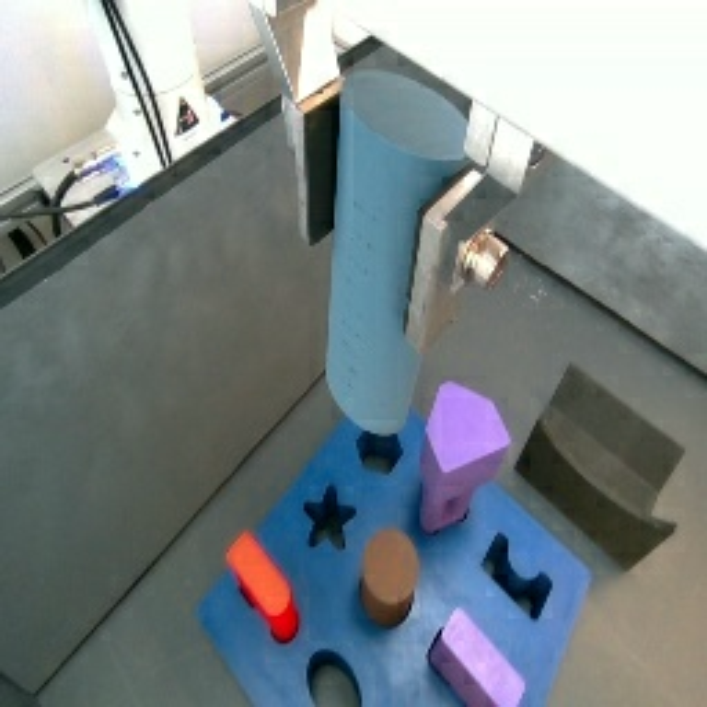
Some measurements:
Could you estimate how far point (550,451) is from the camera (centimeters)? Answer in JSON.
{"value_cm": 39.7}
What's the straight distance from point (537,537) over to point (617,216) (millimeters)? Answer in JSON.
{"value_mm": 349}
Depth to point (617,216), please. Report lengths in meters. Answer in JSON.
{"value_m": 0.536}
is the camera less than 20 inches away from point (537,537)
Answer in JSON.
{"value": true}
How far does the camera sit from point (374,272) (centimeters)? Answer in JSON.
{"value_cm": 14.4}
